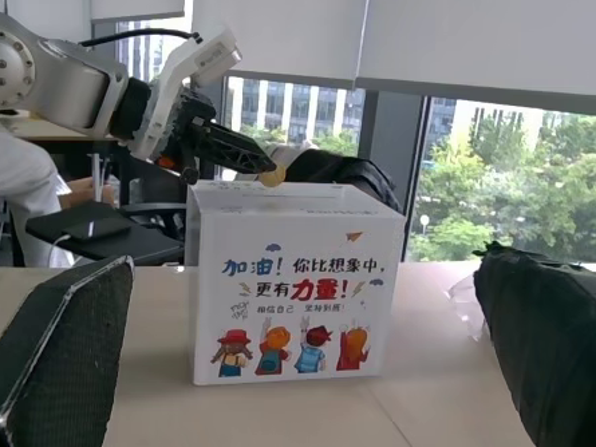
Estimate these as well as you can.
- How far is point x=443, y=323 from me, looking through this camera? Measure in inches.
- 22.6 inches
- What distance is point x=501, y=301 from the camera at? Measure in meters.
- 0.094 meters
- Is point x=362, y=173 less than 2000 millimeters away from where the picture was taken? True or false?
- True
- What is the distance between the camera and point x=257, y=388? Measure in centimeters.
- 42.2 centimeters
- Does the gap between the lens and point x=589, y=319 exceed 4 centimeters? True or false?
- True
